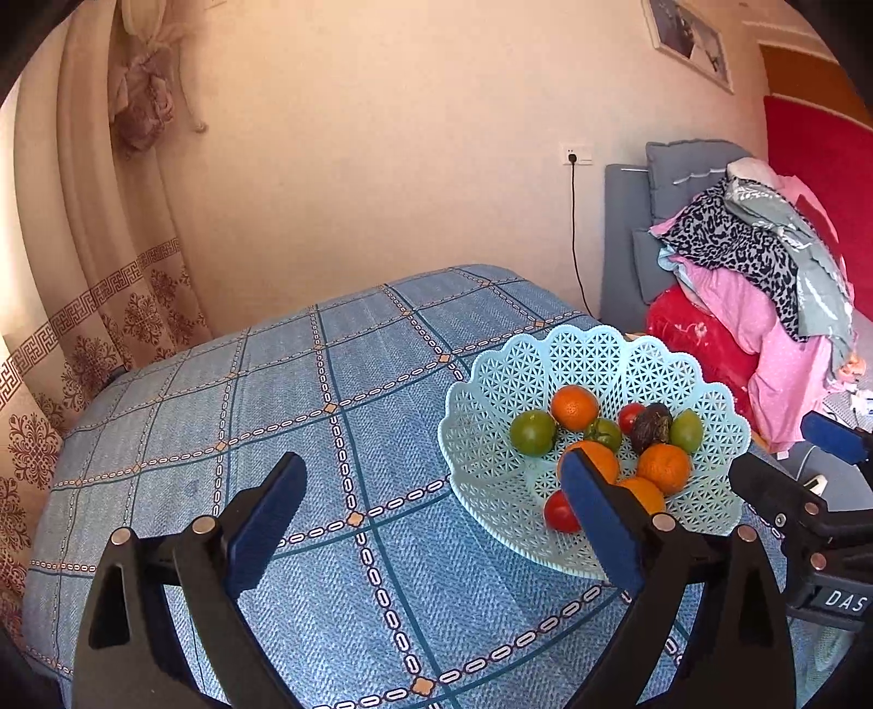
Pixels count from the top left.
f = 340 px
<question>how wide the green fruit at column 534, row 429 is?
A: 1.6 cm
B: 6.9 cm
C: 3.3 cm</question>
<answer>C</answer>
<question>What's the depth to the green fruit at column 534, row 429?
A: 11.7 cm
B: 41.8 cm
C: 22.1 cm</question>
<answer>C</answer>
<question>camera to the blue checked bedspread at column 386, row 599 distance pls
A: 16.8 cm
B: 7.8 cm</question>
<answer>A</answer>
